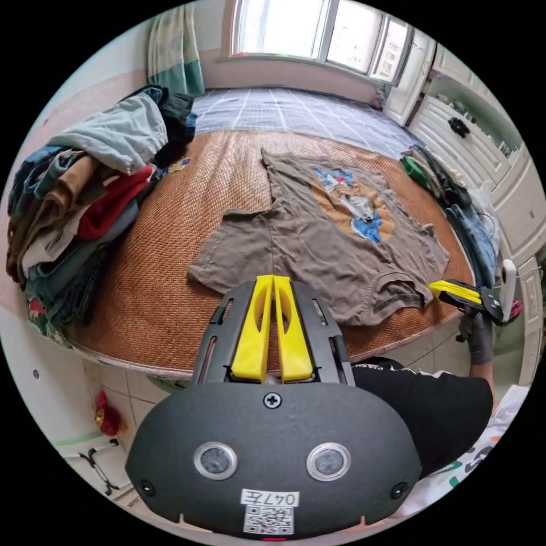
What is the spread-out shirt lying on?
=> A woven brown mat
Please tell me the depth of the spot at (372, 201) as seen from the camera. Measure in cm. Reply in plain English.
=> Around 107.5 centimeters.
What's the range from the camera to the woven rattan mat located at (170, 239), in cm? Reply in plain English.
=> It's about 75.4 centimeters away.
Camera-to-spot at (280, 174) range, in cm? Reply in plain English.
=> The spot at (280, 174) sits about 105.2 centimeters away.
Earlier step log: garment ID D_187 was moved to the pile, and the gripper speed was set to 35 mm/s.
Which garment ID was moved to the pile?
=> The garment ID moved to the pile was D_187.
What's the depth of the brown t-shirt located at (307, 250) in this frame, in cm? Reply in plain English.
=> Roughly 82.0 centimeters.
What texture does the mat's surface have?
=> Woven
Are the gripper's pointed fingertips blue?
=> No, they are yellow.
